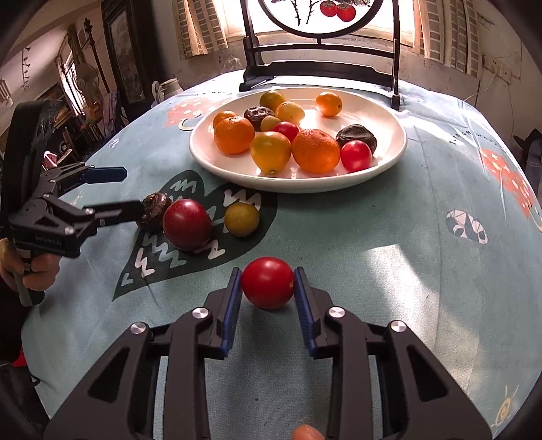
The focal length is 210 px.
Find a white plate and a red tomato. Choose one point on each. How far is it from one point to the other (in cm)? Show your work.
White plate: at (390, 162), depth ≈ 14.4 cm
Red tomato: at (268, 283), depth ≈ 10.5 cm
Offset in the image plane ≈ 12.7 cm
Depth offset = 14.4 − 10.5 = 3.9 cm
Straight-line distance = √(offset in the image plane² + depth offset²) = √(12.7² + 3.9²) = 13.3 cm
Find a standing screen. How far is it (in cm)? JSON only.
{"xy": [322, 54], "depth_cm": 76.7}
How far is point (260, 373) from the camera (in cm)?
9.7
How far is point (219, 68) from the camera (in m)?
1.038
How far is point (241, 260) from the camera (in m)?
0.150
